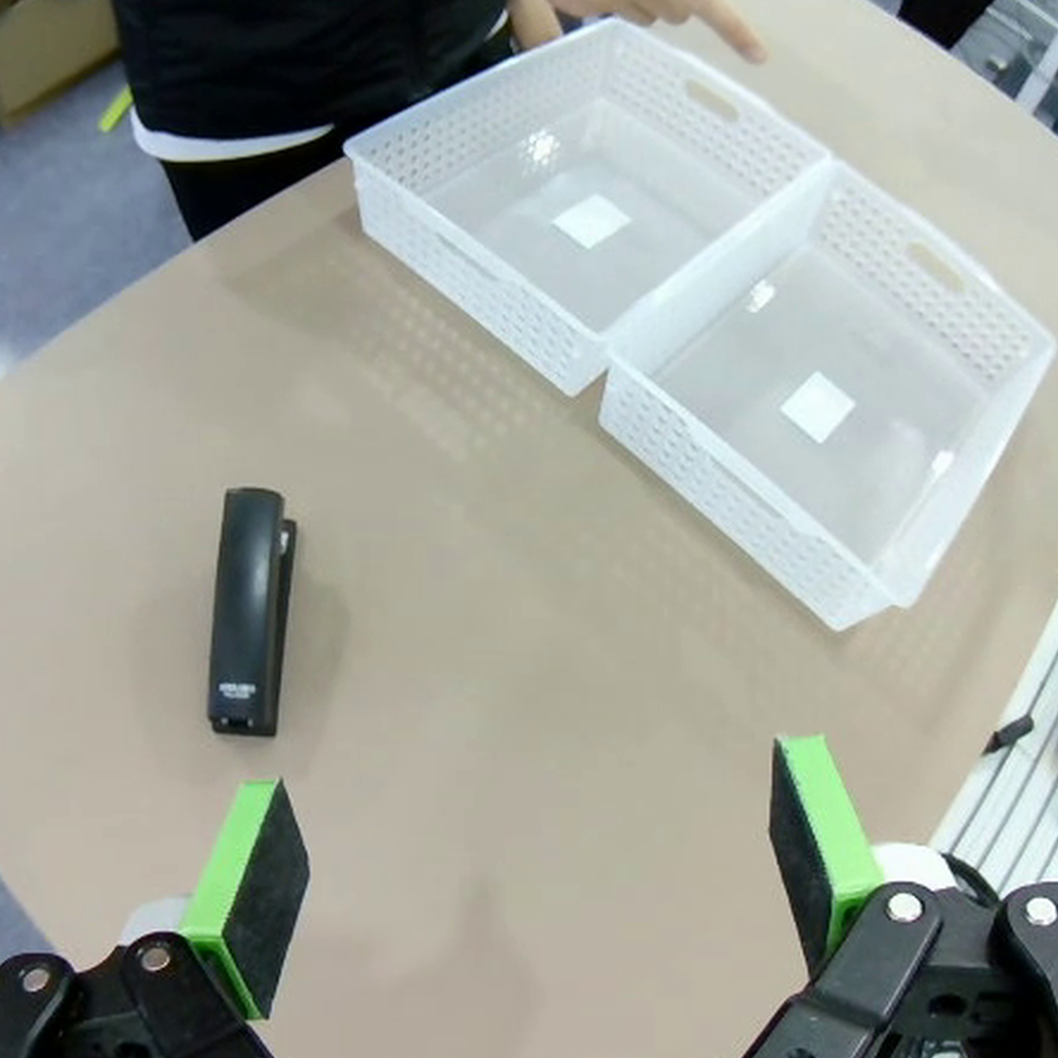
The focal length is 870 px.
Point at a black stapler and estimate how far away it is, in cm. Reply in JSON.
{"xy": [256, 568], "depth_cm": 40.1}
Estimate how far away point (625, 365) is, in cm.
45.2
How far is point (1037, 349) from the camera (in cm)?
51.7
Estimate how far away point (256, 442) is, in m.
0.49
